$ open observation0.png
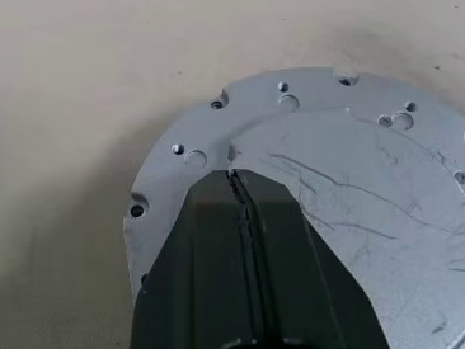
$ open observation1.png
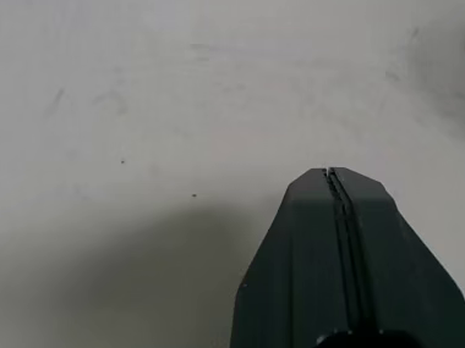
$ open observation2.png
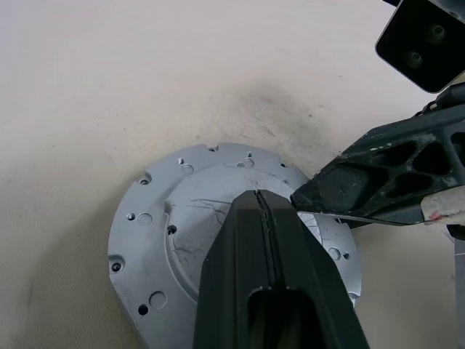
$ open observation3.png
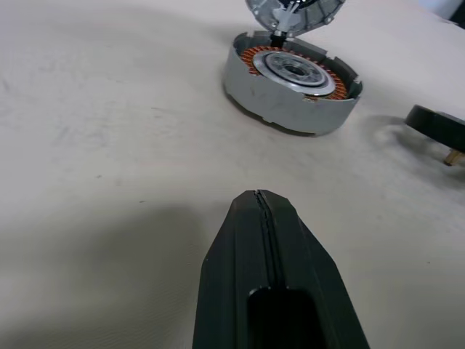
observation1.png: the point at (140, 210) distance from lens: 12.2 centimetres
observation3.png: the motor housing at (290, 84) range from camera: 17.7 centimetres
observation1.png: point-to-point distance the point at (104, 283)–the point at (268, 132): 6.2 centimetres
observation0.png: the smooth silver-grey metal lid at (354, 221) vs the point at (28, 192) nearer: The smooth silver-grey metal lid at (354, 221)
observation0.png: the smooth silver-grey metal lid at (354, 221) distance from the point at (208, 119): 4.0 centimetres
